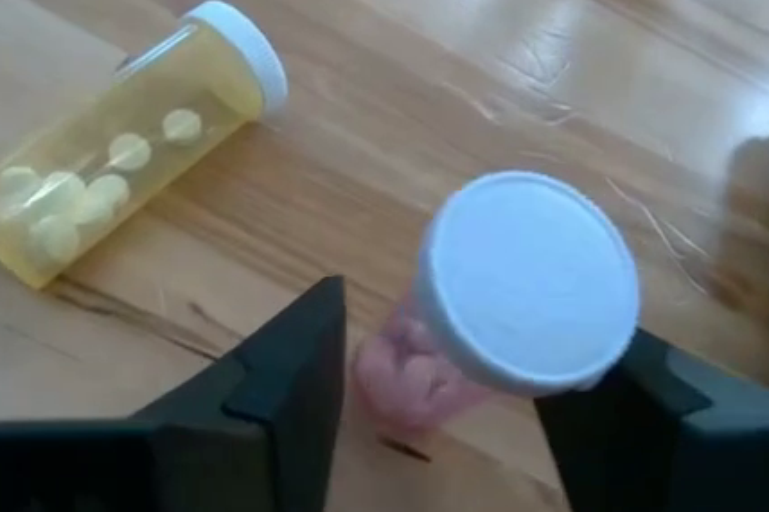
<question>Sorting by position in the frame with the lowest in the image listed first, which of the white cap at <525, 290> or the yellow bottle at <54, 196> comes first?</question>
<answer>the white cap</answer>
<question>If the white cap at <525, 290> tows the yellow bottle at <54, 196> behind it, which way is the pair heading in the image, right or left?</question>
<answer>right</answer>
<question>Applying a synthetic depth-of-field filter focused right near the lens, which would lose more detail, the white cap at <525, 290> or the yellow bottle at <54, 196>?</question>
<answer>the yellow bottle</answer>
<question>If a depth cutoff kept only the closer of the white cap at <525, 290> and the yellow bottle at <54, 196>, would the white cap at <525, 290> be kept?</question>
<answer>yes</answer>
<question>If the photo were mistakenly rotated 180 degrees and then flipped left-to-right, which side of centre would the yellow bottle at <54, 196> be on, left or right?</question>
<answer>left</answer>
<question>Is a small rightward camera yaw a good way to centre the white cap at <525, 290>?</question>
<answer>yes</answer>
